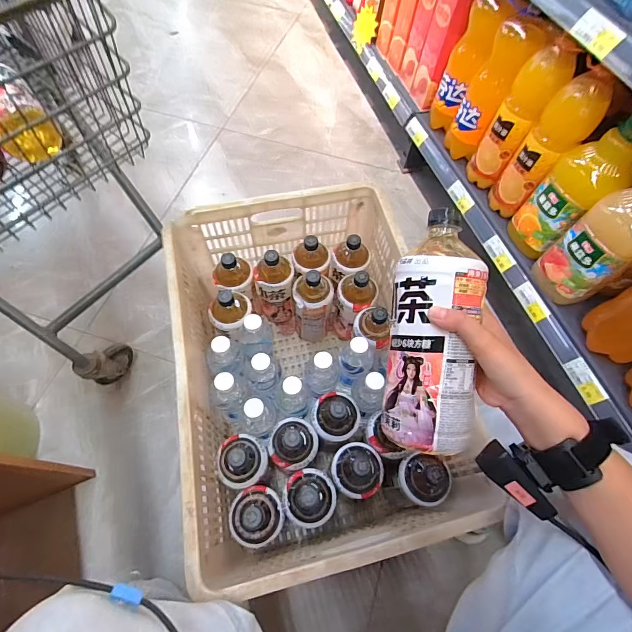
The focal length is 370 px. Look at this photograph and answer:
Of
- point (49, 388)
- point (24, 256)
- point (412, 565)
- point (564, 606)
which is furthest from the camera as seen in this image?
point (24, 256)

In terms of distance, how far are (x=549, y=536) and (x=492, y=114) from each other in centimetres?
82.2

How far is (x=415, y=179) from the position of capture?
1.18 metres

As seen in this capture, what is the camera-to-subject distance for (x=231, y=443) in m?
0.62

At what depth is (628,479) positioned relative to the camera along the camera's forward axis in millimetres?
292

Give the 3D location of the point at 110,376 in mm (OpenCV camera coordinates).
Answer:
(-445, 131, 805)

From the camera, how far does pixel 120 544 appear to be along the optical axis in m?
0.72

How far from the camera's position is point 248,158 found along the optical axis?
1.22 meters

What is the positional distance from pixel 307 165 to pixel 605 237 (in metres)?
0.83

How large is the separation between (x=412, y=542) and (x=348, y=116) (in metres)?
1.32

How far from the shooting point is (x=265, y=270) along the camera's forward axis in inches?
30.81

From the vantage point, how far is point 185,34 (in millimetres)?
1526

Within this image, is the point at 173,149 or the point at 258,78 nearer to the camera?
the point at 173,149

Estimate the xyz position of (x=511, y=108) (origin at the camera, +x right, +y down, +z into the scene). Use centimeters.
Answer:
(40.3, -42.6, 76.7)

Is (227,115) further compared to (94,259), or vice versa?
(227,115)

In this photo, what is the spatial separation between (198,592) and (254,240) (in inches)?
23.64

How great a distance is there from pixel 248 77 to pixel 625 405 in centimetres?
153.2

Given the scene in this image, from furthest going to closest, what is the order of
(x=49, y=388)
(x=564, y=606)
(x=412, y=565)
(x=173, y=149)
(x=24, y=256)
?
(x=173, y=149), (x=24, y=256), (x=49, y=388), (x=412, y=565), (x=564, y=606)

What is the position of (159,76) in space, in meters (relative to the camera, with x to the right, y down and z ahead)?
(-0.586, -0.897, 1.396)

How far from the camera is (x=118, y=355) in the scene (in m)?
0.81

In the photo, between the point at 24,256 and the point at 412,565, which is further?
the point at 24,256

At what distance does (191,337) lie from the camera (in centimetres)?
62.0

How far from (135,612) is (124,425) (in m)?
0.57
